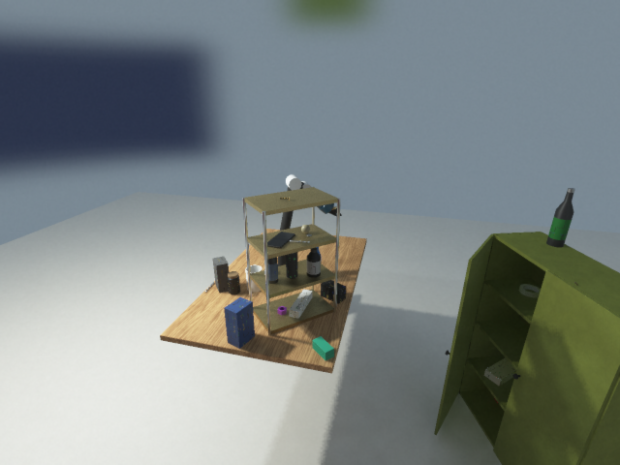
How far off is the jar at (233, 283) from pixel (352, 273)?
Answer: 2 ft
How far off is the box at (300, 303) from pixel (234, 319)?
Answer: 1 ft
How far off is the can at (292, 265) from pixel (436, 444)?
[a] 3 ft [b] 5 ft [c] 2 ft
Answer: [b]
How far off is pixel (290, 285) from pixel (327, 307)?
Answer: 1 ft
